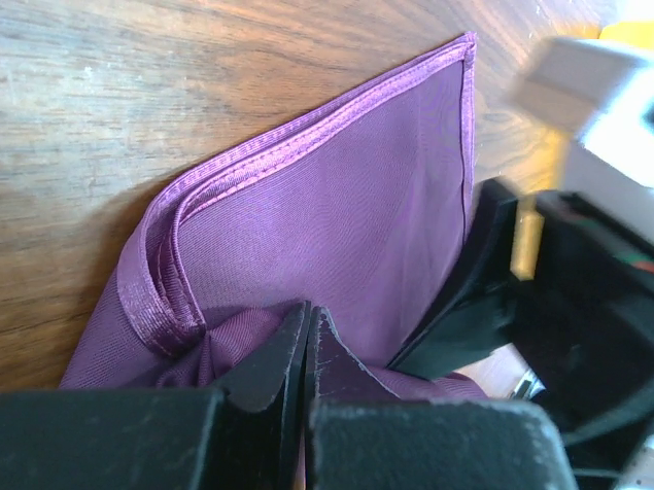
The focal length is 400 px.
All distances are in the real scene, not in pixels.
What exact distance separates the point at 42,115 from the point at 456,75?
19.1 centimetres

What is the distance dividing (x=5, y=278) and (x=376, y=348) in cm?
16.3

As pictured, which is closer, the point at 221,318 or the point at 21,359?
the point at 21,359

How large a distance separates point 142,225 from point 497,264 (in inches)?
5.70

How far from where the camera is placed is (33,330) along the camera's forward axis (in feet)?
0.279

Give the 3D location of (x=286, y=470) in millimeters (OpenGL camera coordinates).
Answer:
(-7, -39, -68)

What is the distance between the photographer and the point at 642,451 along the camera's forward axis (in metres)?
0.133

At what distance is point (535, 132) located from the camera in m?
0.351

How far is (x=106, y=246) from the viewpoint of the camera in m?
0.093

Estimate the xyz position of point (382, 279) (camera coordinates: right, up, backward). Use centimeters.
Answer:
(2.7, -1.7, -19.7)

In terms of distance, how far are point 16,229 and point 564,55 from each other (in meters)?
0.146

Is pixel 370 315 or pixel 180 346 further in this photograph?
pixel 370 315

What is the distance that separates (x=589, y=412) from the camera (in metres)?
0.124

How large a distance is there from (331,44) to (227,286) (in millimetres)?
87

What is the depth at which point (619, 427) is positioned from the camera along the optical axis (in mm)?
133

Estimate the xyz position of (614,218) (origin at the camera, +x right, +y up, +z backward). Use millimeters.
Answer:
(101, 9, -138)

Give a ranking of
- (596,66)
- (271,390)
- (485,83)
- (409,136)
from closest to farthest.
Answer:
(271,390) → (596,66) → (409,136) → (485,83)

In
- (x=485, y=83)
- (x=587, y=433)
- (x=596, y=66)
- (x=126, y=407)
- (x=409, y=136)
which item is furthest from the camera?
(x=485, y=83)

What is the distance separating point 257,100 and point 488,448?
0.356 ft

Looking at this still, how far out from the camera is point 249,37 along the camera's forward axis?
110 mm

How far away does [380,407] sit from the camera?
0.108 feet

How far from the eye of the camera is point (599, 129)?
0.344 ft

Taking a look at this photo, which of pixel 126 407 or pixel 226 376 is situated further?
pixel 226 376
